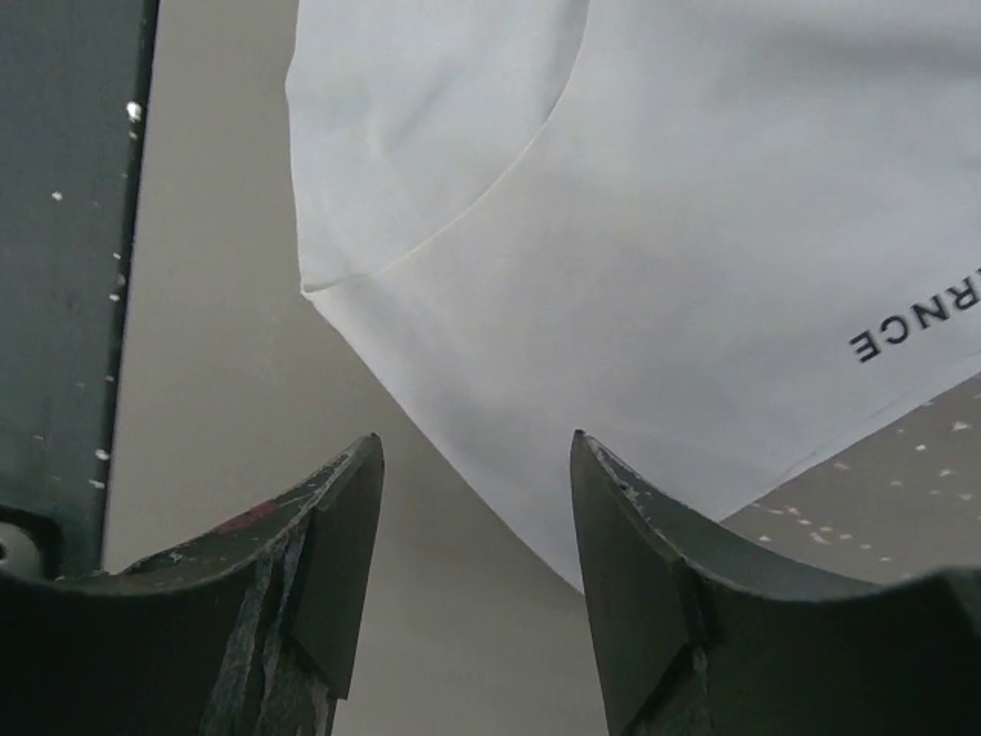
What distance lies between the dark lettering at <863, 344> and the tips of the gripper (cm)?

10.7

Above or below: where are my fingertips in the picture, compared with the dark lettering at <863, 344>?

below

